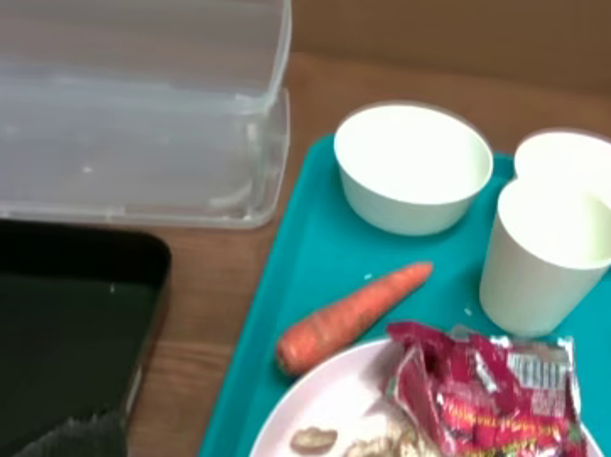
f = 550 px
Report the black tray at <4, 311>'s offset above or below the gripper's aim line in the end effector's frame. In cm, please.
10.9 centimeters down
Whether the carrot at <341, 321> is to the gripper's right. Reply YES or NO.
NO
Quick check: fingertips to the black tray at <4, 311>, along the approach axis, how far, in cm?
About 19.6 centimeters
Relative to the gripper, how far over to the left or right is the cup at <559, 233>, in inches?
4.4 inches right
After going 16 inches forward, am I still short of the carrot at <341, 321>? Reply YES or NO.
NO
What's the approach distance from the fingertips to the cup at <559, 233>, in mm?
About 249 millimeters
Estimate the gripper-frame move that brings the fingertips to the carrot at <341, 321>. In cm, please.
2.5 centimeters left, 11.2 centimeters down, 19.3 centimeters forward
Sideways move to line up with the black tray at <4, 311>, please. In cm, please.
22.5 centimeters left
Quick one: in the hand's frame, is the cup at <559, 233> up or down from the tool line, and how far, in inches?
3.3 inches down
